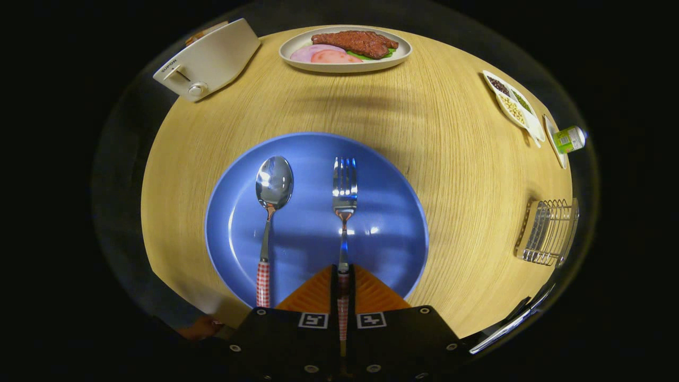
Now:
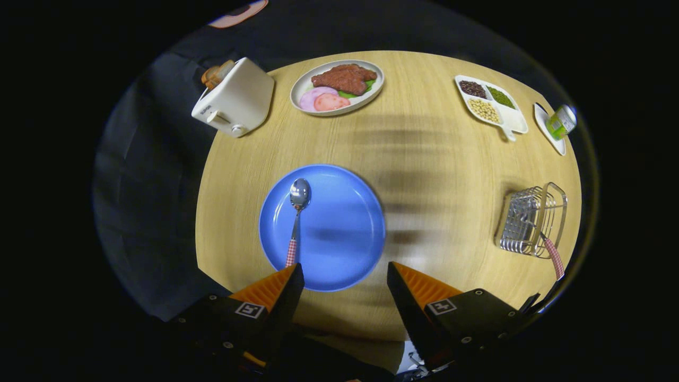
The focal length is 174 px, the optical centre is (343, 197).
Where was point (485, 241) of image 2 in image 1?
[508, 251]
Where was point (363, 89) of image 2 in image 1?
[383, 53]
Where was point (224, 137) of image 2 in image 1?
[180, 103]
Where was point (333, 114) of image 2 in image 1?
[338, 72]
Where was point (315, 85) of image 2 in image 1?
[315, 42]
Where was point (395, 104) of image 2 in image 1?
[422, 77]
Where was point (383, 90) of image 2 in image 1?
[407, 61]
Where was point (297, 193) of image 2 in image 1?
[269, 183]
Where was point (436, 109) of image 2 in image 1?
[467, 94]
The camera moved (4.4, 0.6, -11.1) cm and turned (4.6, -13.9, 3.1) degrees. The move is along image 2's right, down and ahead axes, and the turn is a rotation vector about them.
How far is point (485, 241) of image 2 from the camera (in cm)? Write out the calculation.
Match in image 1: (508, 251)
Lens distortion: too large to triangulate
Estimated depth ≈ 18.6 cm
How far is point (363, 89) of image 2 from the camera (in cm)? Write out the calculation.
Match in image 1: (383, 53)
Lens distortion: too large to triangulate
Estimated depth ≈ 26.8 cm
